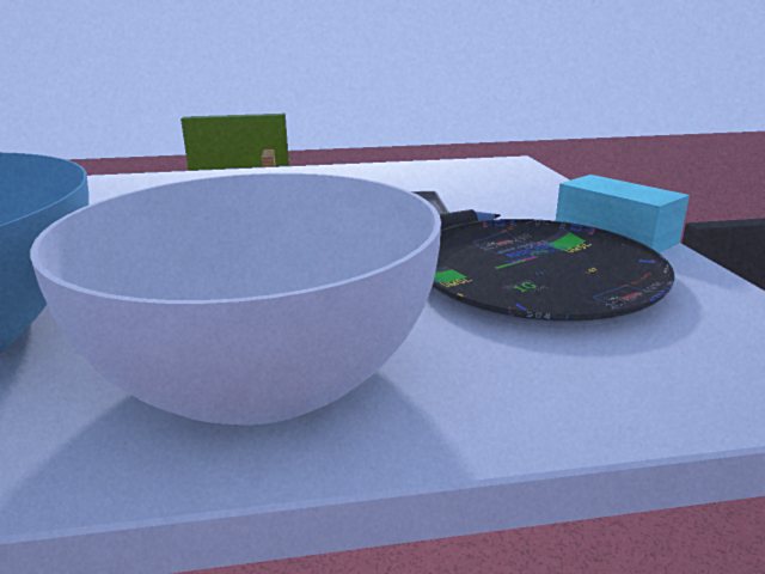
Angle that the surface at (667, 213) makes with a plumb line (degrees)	0
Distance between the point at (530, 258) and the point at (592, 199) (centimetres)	8.5
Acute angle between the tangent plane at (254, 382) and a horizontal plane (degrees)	71
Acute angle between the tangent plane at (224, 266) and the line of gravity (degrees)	31
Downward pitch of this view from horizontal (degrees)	25
